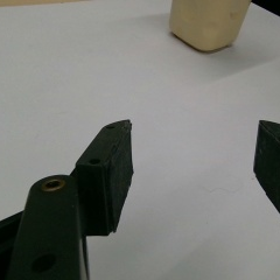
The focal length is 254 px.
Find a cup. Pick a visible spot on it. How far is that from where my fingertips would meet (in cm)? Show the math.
Where the fingertips would meet: at (200, 144), depth ≈ 11.2 cm
Cup: at (209, 23), depth ≈ 31.1 cm
Ahead = object depth − fingertip depth = 31.1 − 11.2 = 19.9 cm
Right of the fingertips ≈ 2.9 cm
Down from the fingertips ≈ -14.5 cm
Distance = √(ahead² + right² + down²) = √(19.9² + 2.9² + (-14.5)²) = 24.8 cm
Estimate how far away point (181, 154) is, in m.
0.211
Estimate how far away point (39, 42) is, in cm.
29.0
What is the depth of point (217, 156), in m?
0.218
